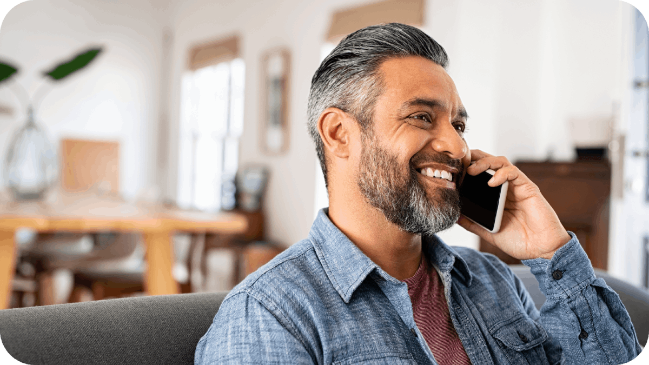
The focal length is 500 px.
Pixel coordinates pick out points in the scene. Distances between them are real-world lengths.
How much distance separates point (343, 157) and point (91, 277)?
6.87ft

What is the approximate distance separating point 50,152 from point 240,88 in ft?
11.6

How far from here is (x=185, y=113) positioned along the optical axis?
7258 mm

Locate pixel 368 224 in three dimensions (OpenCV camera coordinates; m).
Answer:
(0.09, 0.09, 1.04)

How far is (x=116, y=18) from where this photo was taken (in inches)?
291

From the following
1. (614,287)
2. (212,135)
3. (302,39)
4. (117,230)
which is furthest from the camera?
(212,135)

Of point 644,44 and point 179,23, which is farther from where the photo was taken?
point 179,23

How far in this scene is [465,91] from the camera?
3.83 metres

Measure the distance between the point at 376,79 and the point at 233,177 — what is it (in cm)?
482

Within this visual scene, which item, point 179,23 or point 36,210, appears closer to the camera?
point 36,210

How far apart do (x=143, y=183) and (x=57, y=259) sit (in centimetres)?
475

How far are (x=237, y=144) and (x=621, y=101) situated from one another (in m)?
4.36

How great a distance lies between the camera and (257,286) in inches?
33.6

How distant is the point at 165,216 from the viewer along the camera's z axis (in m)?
2.65

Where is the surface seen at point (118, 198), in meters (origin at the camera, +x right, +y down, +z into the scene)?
(-1.60, 0.12, 3.92)

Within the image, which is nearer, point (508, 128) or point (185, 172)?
point (508, 128)

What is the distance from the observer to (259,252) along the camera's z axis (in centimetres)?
486

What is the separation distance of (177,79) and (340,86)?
6813 millimetres

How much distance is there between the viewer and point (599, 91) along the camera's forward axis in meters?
3.84

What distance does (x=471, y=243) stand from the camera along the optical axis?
3.79 meters

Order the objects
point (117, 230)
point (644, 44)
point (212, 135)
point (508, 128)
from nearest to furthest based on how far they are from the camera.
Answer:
point (117, 230) → point (644, 44) → point (508, 128) → point (212, 135)

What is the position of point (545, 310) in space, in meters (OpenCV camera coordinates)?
(0.48, 0.28, 1.10)

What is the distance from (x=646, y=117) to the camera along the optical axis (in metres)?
2.92
